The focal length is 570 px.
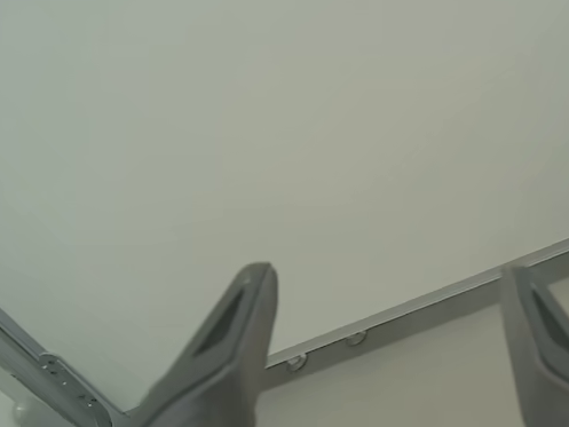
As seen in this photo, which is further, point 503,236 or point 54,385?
point 54,385

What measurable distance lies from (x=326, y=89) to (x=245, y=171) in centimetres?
14.3

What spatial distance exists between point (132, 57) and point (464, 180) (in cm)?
40.5

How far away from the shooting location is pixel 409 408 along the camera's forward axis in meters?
0.720

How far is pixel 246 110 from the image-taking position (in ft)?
2.168

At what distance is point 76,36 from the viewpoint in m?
0.639

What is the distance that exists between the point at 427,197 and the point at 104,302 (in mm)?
476

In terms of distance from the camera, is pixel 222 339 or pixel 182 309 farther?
pixel 182 309

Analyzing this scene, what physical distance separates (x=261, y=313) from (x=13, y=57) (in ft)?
2.153

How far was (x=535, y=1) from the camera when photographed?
0.560 metres

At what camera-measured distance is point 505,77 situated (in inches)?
23.68

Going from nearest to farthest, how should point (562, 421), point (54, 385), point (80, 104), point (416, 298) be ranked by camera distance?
1. point (562, 421)
2. point (80, 104)
3. point (416, 298)
4. point (54, 385)

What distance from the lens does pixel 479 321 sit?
772mm

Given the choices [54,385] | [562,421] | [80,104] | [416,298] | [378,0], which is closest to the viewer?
[562,421]

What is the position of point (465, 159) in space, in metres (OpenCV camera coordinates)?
(0.218, -0.065, 0.656)

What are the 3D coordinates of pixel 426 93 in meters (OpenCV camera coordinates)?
(0.161, -0.136, 0.623)

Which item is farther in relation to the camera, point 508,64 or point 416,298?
point 416,298

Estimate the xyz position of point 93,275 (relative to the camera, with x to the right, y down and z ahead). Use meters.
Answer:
(-0.257, 0.086, 0.809)

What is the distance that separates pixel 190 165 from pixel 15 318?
1.247 ft

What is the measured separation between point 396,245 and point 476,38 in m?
0.277

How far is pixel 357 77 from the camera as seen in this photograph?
625mm

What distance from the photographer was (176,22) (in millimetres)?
621

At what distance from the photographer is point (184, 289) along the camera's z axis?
0.803m
